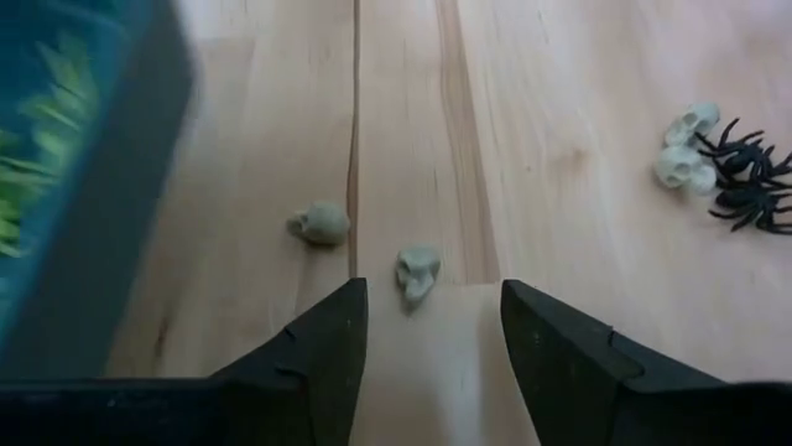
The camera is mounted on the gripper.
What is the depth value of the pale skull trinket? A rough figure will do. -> 12 centimeters
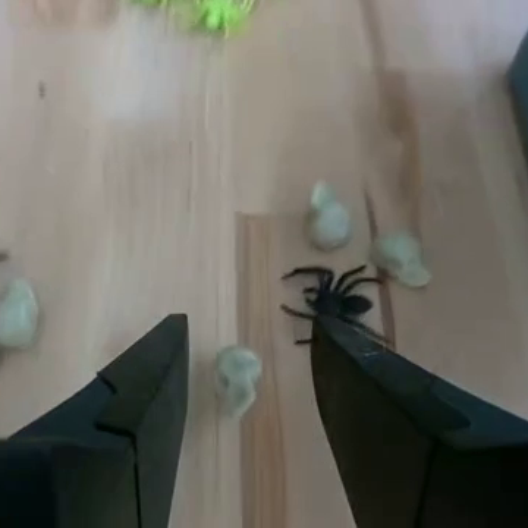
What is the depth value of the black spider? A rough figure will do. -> 14 centimeters
